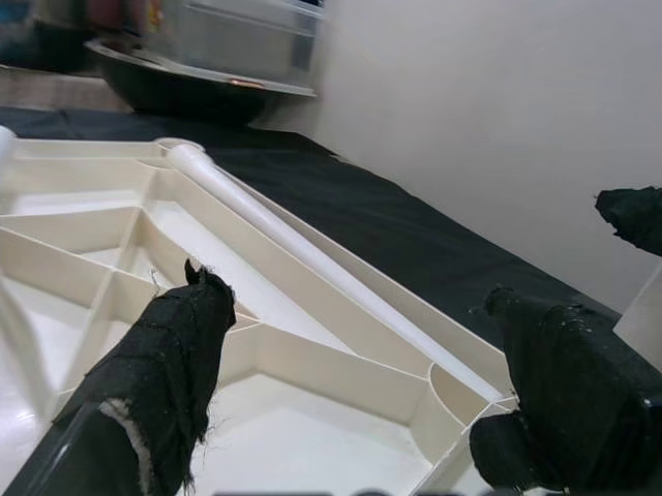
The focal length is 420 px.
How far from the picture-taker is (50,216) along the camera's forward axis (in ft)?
0.943

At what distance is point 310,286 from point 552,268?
0.377m

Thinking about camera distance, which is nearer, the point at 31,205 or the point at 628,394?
the point at 628,394

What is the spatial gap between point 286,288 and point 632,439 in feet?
0.904

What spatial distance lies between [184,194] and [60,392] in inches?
9.95

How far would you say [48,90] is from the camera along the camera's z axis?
0.879 meters

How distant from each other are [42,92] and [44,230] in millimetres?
787

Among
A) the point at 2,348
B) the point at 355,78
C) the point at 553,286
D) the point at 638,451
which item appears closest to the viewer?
the point at 638,451

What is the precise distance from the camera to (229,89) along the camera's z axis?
73.9cm

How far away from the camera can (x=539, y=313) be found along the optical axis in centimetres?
8.6

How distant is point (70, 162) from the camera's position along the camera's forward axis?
0.394 m

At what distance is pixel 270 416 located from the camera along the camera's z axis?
0.735 ft

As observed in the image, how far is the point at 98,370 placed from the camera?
0.211 ft

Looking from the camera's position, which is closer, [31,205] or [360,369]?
[360,369]

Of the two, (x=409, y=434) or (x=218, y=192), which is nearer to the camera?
(x=409, y=434)

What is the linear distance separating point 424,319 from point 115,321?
0.641 feet

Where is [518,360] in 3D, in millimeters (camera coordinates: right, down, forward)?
(38, 24, 90)

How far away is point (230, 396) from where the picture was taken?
22.8 cm

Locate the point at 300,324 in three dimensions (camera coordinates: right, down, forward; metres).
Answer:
(-0.026, 0.054, 0.294)

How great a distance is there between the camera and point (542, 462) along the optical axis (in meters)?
0.080

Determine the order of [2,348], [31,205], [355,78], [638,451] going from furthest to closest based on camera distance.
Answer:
[355,78] > [31,205] > [2,348] > [638,451]

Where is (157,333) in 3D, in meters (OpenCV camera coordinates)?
(-0.030, 0.014, 0.071)
